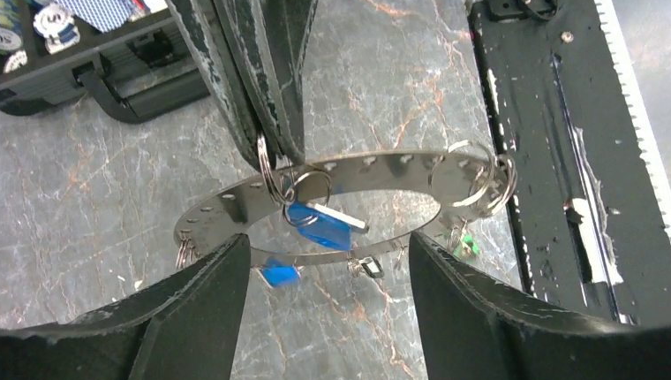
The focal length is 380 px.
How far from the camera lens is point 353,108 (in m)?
0.365

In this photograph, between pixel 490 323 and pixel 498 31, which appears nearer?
pixel 490 323

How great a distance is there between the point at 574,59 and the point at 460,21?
11.1 centimetres

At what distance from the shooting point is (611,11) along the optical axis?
1.205ft

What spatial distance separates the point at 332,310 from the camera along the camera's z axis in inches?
12.54

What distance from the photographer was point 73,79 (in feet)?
1.126

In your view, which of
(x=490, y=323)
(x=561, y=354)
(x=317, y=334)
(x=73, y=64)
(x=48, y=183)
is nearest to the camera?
(x=561, y=354)

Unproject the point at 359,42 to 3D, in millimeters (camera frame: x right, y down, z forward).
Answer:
(24, -147, 384)

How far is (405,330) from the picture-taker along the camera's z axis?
31.0 centimetres

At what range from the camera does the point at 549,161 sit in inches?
13.20

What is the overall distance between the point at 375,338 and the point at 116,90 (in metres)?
0.326

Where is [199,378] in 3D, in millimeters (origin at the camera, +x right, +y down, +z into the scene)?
(-33, 46, 92)

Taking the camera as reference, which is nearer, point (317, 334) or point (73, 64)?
point (317, 334)

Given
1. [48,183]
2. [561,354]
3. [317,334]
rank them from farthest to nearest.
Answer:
[48,183]
[317,334]
[561,354]

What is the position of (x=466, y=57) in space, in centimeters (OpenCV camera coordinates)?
(12.6, -12.8, 37.0)

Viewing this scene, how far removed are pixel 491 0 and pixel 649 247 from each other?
0.263 m

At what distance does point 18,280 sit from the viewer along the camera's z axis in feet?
1.141

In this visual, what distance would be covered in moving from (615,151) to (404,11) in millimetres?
235

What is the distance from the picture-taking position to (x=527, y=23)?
37.0cm

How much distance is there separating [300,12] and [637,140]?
351 mm

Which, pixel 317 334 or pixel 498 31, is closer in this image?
pixel 317 334

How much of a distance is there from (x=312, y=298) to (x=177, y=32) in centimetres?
27.0

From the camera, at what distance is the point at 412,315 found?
0.313 m
